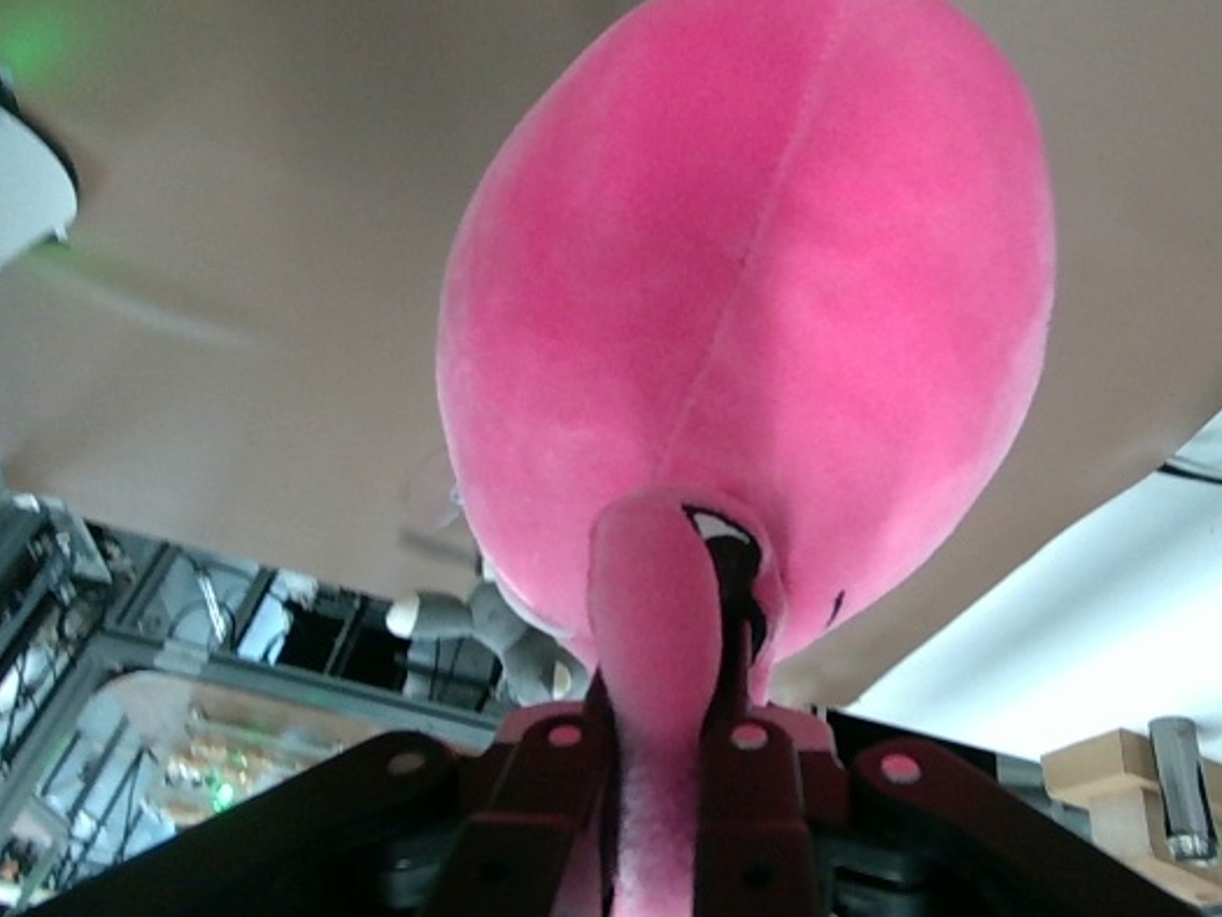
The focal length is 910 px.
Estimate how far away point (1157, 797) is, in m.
1.27
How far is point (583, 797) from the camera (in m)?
0.10
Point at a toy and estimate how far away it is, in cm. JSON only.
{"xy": [752, 289], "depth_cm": 16.3}
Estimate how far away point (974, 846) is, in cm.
9.7
